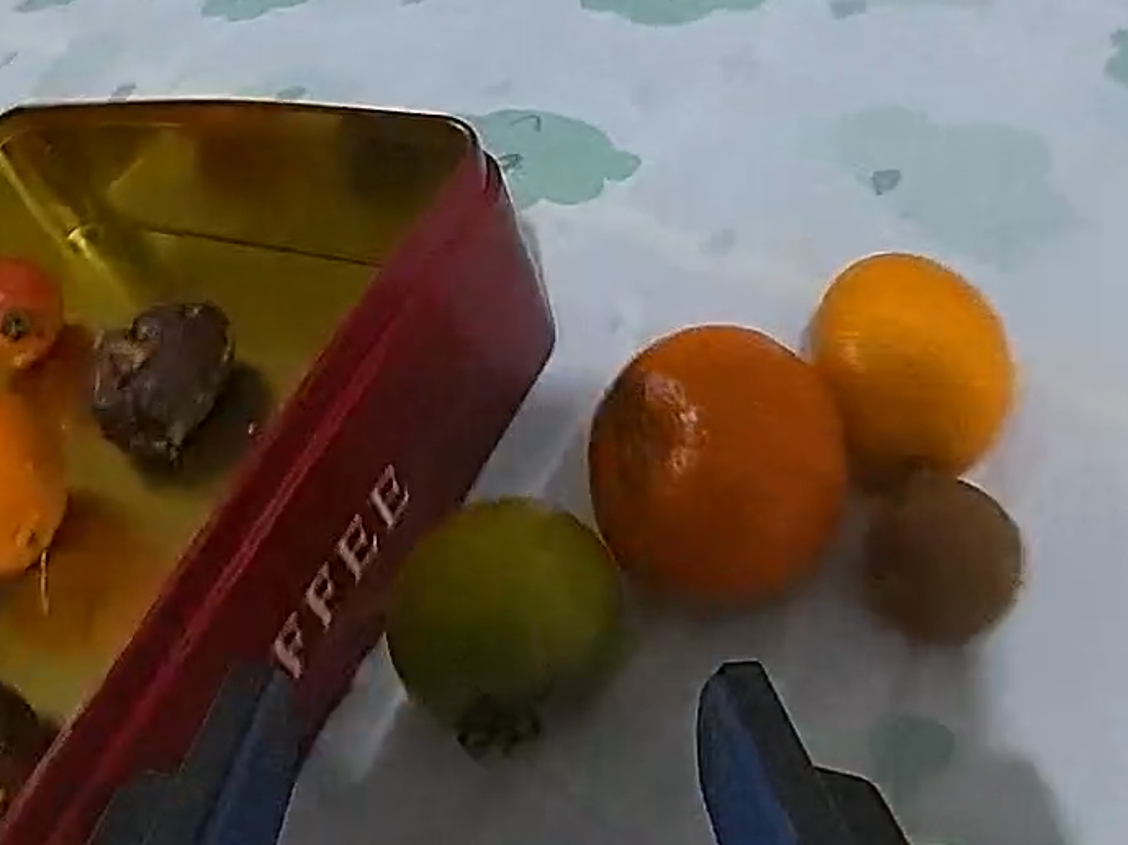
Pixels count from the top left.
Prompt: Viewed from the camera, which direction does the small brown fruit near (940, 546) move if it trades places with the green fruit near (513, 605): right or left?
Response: left

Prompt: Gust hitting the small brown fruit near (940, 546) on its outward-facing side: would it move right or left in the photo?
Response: left

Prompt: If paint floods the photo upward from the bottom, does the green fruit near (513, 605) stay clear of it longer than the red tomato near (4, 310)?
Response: no

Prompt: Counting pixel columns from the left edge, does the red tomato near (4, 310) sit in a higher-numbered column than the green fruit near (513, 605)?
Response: no

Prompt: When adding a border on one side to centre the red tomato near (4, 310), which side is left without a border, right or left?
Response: right

